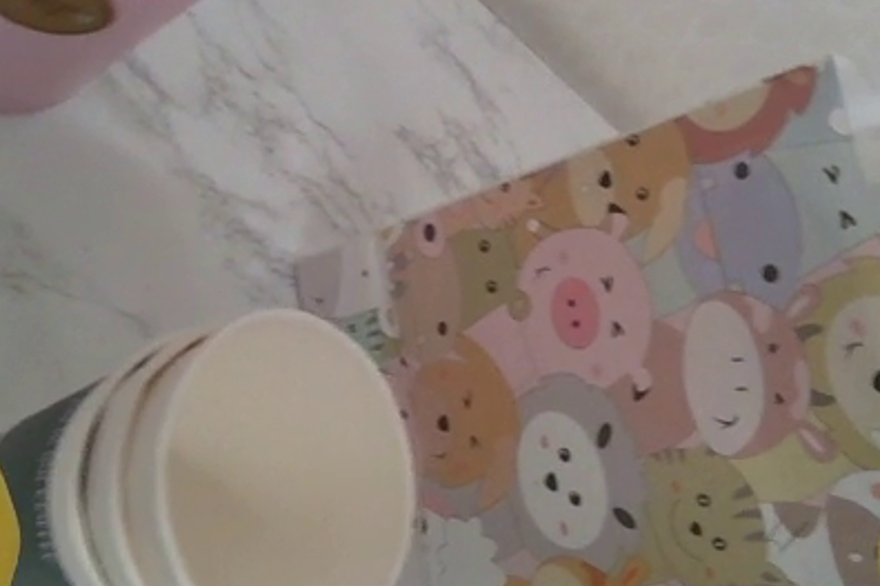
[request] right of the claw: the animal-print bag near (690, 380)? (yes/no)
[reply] Yes.
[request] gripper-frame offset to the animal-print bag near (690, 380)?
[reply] Right: 8.2 cm, down: 11.7 cm, forward: 17.0 cm.
